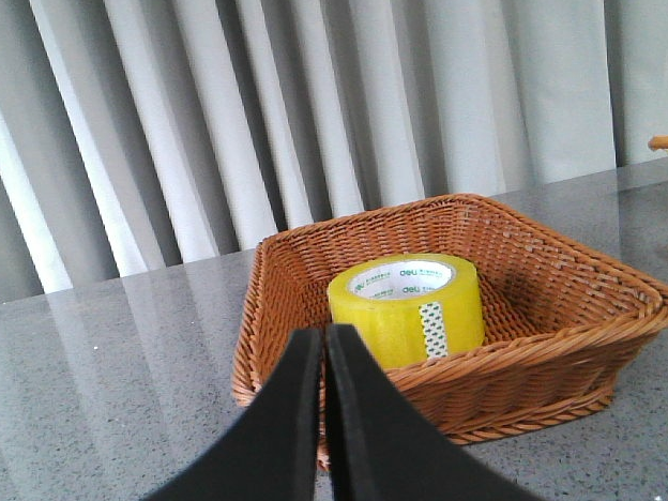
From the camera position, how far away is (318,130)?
73.3 centimetres

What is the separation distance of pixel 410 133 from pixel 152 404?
1.605 ft

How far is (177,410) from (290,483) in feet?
1.18

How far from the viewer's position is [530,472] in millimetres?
277

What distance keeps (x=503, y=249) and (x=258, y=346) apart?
240mm

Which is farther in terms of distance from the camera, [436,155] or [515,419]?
[436,155]

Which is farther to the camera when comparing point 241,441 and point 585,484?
point 585,484

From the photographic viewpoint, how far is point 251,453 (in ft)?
0.23

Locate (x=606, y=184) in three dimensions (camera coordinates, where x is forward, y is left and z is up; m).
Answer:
(0.706, -0.365, 0.088)

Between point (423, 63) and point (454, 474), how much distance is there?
28.53 inches

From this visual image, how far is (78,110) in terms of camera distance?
0.67m

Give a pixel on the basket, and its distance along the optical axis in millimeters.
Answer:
(590, 333), 264 millimeters

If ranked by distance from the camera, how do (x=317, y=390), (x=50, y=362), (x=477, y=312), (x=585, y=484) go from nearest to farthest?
(x=317, y=390) < (x=585, y=484) < (x=477, y=312) < (x=50, y=362)

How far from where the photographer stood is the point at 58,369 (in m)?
0.50

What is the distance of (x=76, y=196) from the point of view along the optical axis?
0.75m

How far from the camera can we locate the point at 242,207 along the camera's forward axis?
0.75 metres

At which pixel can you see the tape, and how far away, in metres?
(406,309), 0.326 metres

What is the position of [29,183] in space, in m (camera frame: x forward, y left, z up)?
(0.704, 0.407, 0.090)

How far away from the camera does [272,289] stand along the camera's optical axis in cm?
44.3
